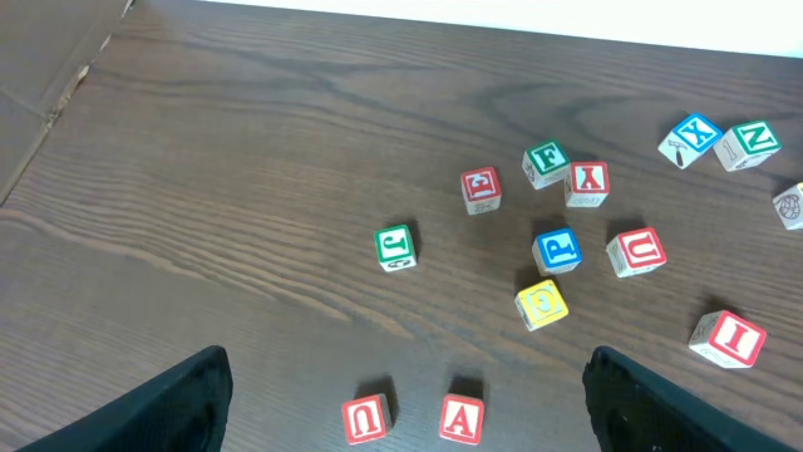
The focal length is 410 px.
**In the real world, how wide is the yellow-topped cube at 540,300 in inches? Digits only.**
1.4

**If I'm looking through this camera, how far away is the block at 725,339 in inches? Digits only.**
11.6

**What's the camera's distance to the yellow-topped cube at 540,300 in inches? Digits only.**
12.7

